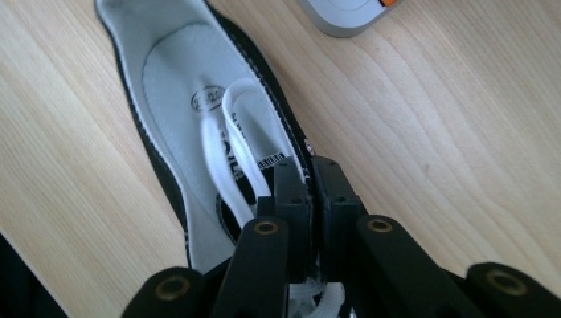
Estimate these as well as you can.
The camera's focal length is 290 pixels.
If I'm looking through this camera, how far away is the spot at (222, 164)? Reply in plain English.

Looks like 5 inches.

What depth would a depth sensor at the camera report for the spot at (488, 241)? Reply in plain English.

It's roughly 7 inches from the lens.

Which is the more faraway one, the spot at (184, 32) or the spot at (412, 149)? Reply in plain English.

The spot at (412, 149), by depth.

